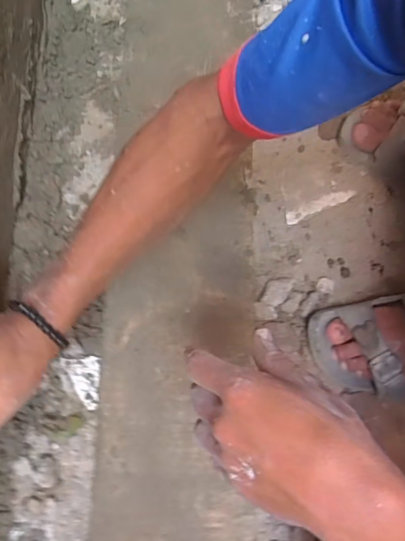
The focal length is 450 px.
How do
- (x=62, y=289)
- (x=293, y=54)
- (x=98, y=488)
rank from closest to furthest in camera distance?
(x=293, y=54)
(x=62, y=289)
(x=98, y=488)

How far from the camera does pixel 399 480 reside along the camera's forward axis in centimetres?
22.9

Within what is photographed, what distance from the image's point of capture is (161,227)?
376mm

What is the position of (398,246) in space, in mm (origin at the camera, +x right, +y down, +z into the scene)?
(254, -31, 597)

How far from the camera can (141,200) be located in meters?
0.364

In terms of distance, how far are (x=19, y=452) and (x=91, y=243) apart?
0.305 meters

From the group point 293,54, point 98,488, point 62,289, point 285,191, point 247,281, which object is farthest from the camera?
point 285,191

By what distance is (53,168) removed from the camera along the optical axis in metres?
0.596

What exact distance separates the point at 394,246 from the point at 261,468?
42.9 centimetres

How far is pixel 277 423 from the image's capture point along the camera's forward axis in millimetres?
249

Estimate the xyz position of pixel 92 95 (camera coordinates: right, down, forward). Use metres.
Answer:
(-0.157, -0.248, 0.628)

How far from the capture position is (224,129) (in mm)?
363

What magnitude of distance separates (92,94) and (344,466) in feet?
1.883

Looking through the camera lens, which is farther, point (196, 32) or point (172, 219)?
point (196, 32)

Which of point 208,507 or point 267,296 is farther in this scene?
point 267,296

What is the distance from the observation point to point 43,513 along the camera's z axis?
0.500 meters

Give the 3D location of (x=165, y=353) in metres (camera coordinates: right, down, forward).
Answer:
(-0.042, 0.095, 0.518)

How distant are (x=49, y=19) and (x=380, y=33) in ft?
1.782

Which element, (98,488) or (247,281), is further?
(247,281)

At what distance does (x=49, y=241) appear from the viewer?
57.2 centimetres

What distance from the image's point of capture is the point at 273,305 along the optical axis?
0.548 meters

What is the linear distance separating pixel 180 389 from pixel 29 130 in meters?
0.392

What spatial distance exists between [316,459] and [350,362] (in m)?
0.315
